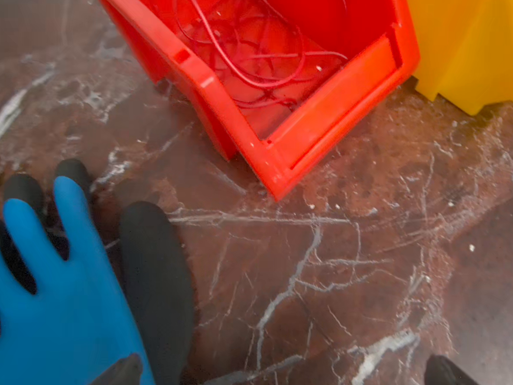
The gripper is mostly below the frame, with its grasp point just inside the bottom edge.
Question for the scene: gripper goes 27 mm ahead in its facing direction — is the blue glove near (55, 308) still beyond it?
yes

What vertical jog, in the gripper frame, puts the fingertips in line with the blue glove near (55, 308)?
23 mm down

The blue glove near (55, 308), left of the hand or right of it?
left

